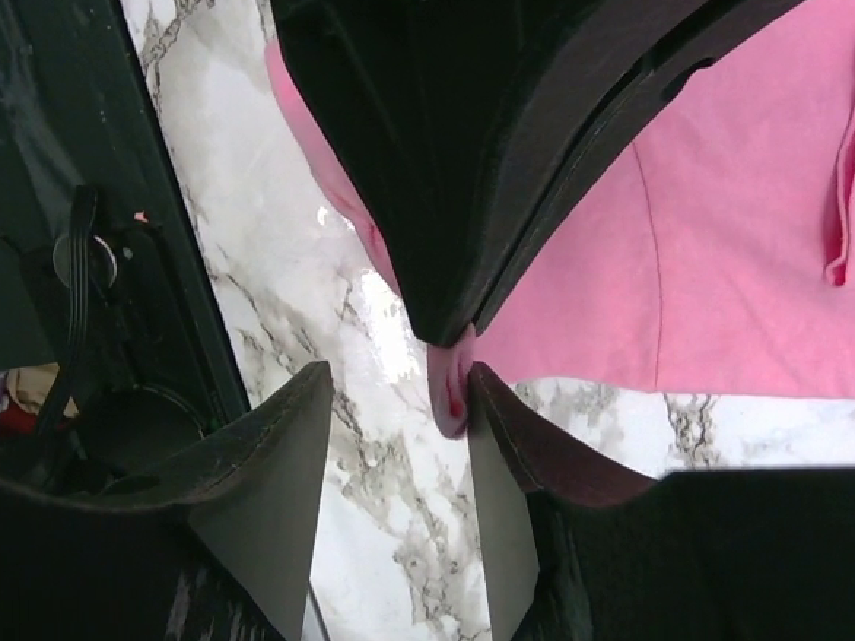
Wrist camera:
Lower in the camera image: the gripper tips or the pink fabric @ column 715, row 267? The gripper tips are lower in the camera image.
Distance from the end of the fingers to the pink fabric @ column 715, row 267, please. I estimate 15.7 cm.
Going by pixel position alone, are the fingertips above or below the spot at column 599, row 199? In the image, the fingertips are below the spot at column 599, row 199.
